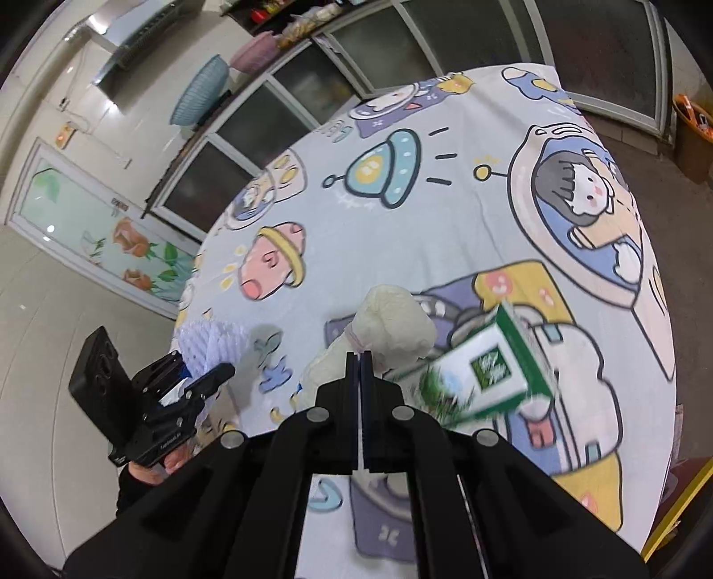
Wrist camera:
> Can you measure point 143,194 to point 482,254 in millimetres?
around 2145 millimetres
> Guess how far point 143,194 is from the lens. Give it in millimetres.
around 1439 millimetres
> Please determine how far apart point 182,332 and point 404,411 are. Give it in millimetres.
around 206 millimetres
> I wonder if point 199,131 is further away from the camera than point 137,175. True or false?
false
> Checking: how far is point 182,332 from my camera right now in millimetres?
around 202 millimetres
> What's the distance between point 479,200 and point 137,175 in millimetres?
around 2124 millimetres
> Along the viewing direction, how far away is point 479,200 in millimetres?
around 264 millimetres
